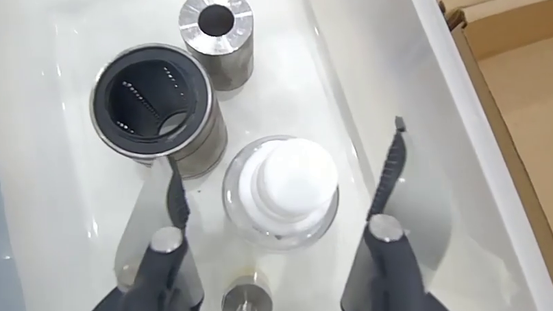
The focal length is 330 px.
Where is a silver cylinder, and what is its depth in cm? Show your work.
Location: (214, 20)
Endpoints: (183, 39), (253, 39)
Size in pixels = 253 - 183 = 70 px
True size ~ 3.4 cm
Depth = focal length * true size / size in pixels = 330 * 3.4 / 70 = 16.0 cm
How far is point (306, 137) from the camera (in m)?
0.21
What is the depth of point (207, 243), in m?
0.20
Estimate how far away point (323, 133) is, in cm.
21.3
